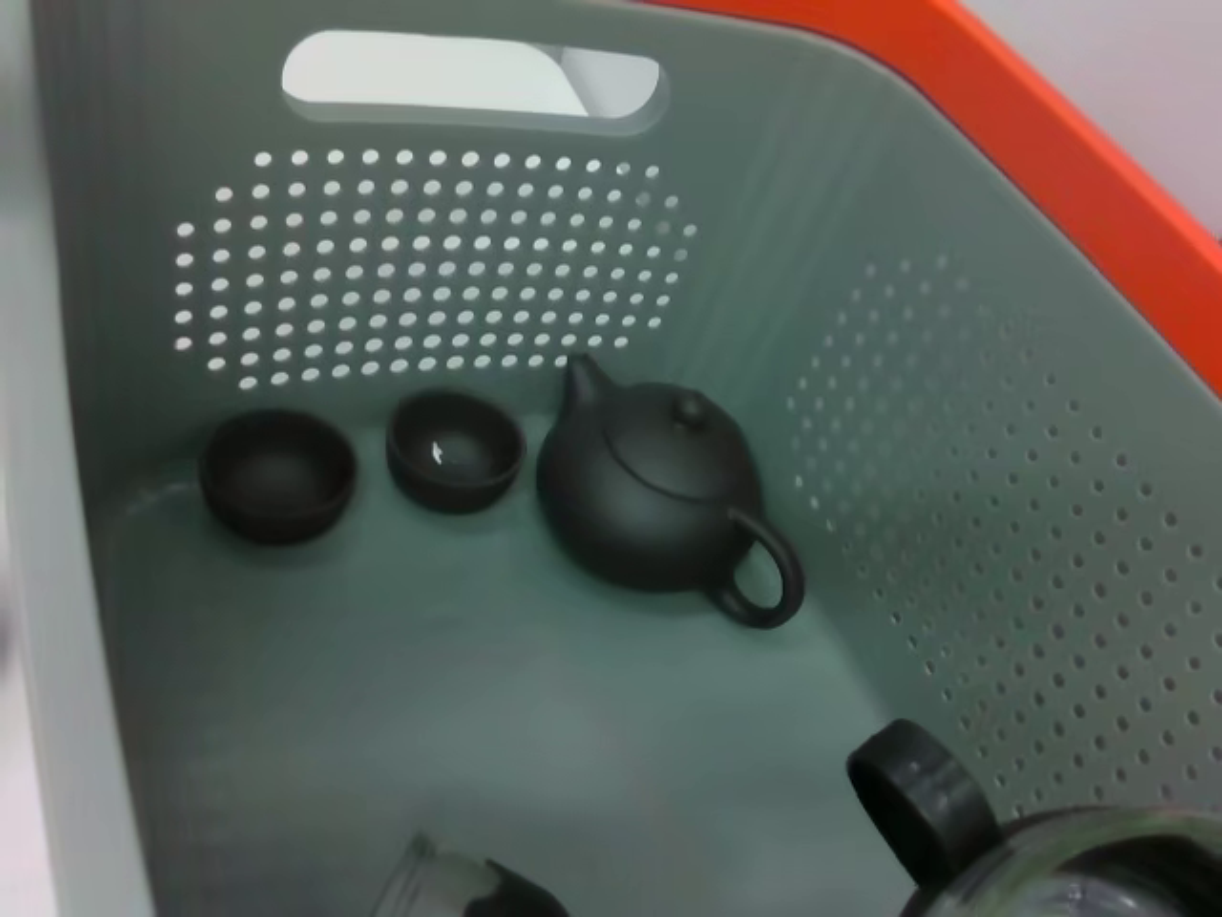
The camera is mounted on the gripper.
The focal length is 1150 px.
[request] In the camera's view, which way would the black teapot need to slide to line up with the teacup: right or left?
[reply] Left
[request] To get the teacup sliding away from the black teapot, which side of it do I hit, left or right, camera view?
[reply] Right
